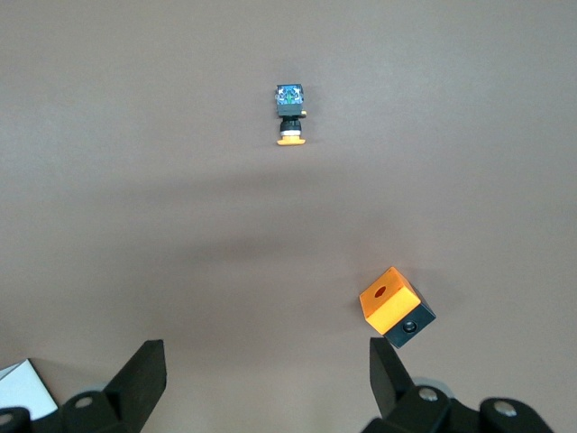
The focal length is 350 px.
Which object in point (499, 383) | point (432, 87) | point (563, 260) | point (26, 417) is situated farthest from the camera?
point (499, 383)

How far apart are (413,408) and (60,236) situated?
2.000 feet

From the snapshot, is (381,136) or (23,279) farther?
(23,279)

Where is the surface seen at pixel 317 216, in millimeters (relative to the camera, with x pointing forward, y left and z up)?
(521, -40, 1)

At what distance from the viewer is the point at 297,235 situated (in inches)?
20.87

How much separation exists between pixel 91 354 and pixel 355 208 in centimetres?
51.8

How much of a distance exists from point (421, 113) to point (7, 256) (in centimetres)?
68.4

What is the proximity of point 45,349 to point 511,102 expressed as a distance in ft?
2.75

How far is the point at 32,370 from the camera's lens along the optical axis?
0.60m

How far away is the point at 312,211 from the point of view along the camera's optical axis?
520mm

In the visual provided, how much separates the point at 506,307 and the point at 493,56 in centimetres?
36.6

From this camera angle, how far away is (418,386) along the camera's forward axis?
114 millimetres

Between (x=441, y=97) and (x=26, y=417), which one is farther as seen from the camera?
(x=441, y=97)

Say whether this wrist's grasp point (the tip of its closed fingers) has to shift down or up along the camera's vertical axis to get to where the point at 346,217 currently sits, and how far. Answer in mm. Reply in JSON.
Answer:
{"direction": "up", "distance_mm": 60}

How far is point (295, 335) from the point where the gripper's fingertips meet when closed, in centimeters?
42.7

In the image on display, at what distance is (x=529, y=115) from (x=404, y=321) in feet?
1.07

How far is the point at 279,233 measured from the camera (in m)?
0.53

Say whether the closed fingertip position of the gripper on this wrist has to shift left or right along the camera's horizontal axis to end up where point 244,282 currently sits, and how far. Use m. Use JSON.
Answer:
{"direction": "left", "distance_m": 0.062}

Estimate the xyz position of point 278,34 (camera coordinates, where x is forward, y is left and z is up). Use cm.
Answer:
(46.6, 1.7, 24.6)

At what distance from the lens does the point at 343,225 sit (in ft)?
1.71

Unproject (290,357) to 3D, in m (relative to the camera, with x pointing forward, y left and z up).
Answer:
(0.580, 0.000, -0.233)

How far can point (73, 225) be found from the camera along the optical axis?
21.60 inches

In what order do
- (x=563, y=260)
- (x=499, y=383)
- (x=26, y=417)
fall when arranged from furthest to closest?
(x=499, y=383), (x=563, y=260), (x=26, y=417)

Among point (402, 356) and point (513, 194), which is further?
point (402, 356)

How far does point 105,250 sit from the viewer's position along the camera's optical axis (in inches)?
21.87

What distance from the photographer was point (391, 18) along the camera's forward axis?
0.45 meters

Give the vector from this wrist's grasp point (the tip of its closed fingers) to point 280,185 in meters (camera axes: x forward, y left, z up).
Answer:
(0.350, 0.004, 0.108)
